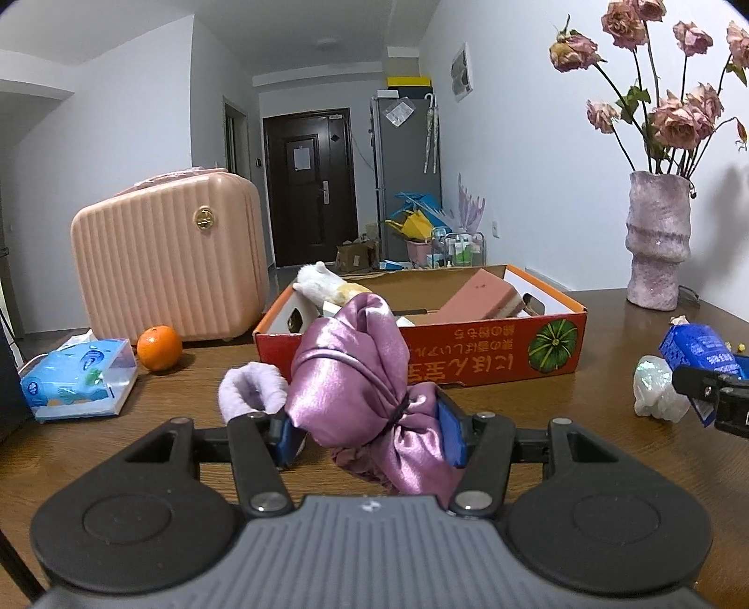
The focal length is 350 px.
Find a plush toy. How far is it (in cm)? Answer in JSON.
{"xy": [318, 284], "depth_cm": 45.9}
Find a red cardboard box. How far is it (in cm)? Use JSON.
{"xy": [487, 352], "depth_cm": 31.8}
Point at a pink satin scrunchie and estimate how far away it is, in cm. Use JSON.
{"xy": [349, 367], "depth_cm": 12.7}
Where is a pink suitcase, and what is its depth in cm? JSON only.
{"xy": [172, 252], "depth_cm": 41.3}
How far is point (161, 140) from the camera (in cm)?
215.6
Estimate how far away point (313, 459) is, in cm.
25.1
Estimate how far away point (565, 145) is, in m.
1.016
